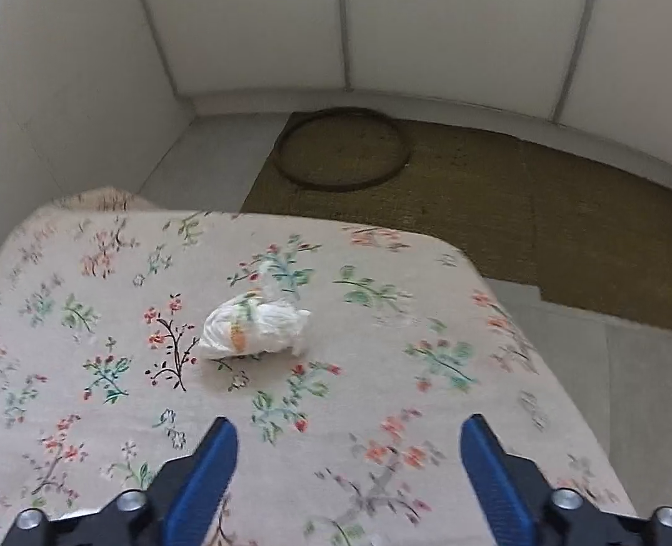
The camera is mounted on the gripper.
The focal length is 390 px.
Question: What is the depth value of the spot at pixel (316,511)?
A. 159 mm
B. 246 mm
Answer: A.

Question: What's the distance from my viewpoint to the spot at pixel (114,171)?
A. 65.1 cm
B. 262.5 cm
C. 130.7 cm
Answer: A.

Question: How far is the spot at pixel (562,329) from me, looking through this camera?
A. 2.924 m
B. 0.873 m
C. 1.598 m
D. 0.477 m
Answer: D.

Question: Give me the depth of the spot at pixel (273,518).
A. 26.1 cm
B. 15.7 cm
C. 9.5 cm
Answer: B.

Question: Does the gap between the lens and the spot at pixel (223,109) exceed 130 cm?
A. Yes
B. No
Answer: B.

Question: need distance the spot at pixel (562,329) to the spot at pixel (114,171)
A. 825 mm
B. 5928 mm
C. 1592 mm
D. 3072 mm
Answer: A.

